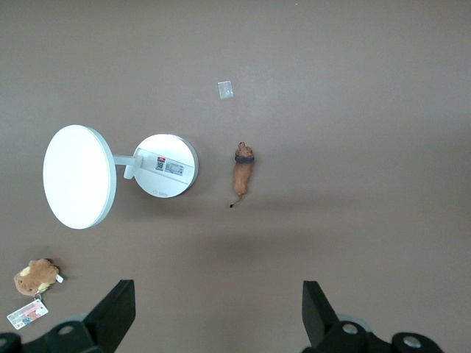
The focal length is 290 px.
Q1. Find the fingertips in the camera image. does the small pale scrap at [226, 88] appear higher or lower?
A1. Higher

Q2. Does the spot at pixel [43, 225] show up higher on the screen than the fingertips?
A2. Yes

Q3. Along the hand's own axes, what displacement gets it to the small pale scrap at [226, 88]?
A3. Left 0.5 inches, up 7.8 inches and forward 15.0 inches

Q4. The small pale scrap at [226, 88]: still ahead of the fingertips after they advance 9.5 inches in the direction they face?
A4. Yes

